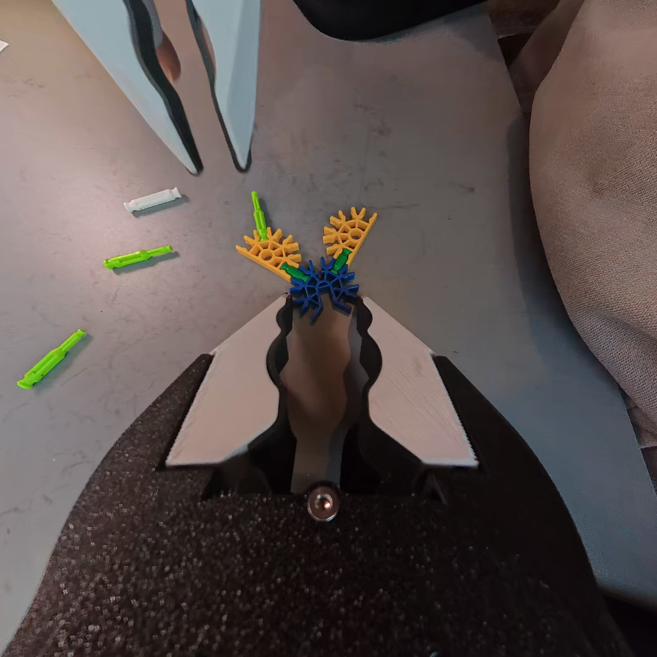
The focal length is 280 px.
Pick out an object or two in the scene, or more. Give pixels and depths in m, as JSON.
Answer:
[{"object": "blue connector", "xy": [322, 284], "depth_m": 0.154}]

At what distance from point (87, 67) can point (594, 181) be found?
339 mm

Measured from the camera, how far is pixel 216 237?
168 mm

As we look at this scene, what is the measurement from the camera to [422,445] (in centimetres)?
6.7

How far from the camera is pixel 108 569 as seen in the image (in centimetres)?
4.6

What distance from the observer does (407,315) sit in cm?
15.3

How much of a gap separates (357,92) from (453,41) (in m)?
0.091

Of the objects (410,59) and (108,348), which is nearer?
(108,348)

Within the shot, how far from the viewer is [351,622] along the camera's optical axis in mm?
39

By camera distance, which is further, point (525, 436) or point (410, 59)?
point (410, 59)

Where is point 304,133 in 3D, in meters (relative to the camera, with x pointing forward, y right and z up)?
(0.189, -0.017, 0.133)

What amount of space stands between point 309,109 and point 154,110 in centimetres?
12.6

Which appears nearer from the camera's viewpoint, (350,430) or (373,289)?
(350,430)

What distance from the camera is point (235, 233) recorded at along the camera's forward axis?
169mm

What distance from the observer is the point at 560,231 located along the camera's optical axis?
0.133m

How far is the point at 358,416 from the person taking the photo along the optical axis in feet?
0.456

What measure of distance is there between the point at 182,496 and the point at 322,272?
0.123 metres

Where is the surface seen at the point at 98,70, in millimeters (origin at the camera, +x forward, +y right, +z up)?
(207, -173, 194)
